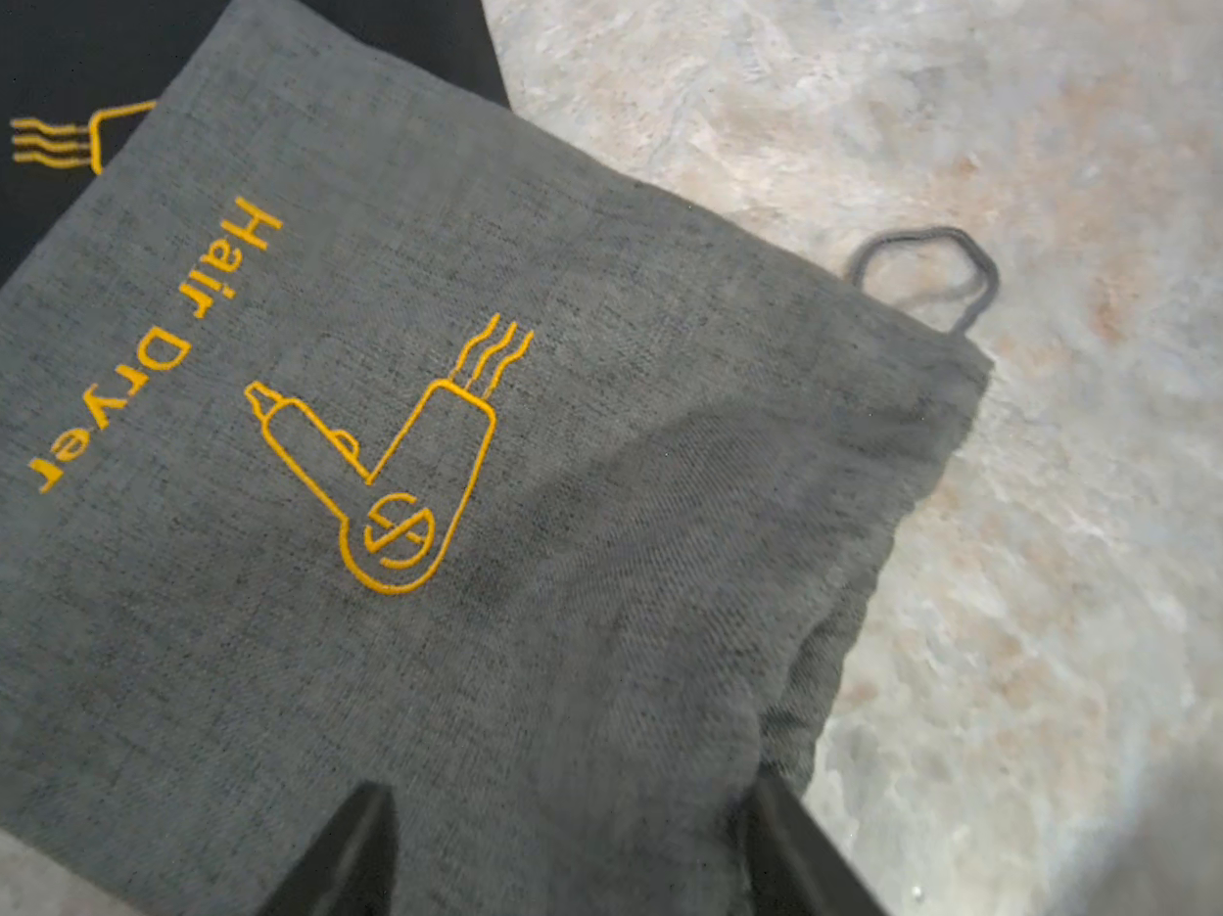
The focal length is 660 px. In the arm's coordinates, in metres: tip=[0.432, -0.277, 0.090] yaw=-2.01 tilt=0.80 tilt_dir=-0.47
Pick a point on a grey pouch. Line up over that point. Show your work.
Grey pouch: at (406, 467)
Spot straight below the gripper: (566, 757)
Gap right in the image ~ -0.041 m
Gap up in the image ~ 0.065 m
Image right, in the arm's axes = (cos(yaw), sin(yaw)) = (cos(-2.01), sin(-2.01)) = (-0.425, -0.905)
Image up, in the arm's axes = (-sin(yaw), cos(yaw)) = (0.905, -0.425)
Move = gap right * image right + gap up * image up = -0.041 * (-0.425, -0.905) + 0.065 * (0.905, -0.425) = (0.076, 0.009) m
Goal = tip + move = (0.432, -0.277) + (0.076, 0.009) = (0.508, -0.268) m
Length of the move = sqrt(0.076**2 + 0.009**2) = 0.077 m
Already lined up (within 0.02 m)? 0.077 >= 0.02, so no
